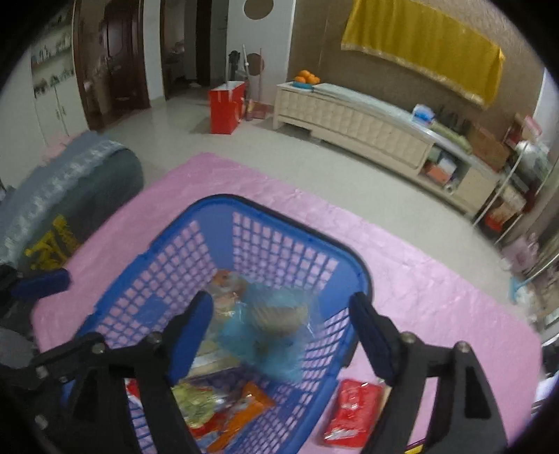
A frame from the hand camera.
Operator: I'd like the distance from the camera to the point at column 286, row 118. Measure in centimetres. Format: JSON
Robot: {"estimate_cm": 142}
Operator: How far off is the point at column 151, row 190 from whoever took this picture in centimetres? Format: JSON
Robot: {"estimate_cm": 38}
Operator: Guess how far the point at column 189, row 127 is from the lens. Measure in centimetres. Format: JSON
Robot: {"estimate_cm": 152}
Operator: Identify whichever of the point at column 371, row 139 and the point at column 142, row 294 lies farther from the camera. Format: JSON
Robot: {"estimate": "point at column 371, row 139"}
Operator: Is the camera closer to the point at column 300, row 155 than to the point at column 371, row 219? Format: JSON
Robot: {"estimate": false}
Operator: Please compute the straight-line distance between the point at column 371, row 139 and the point at column 286, row 118. Measure in centimetres. Format: JSON
Robot: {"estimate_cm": 64}
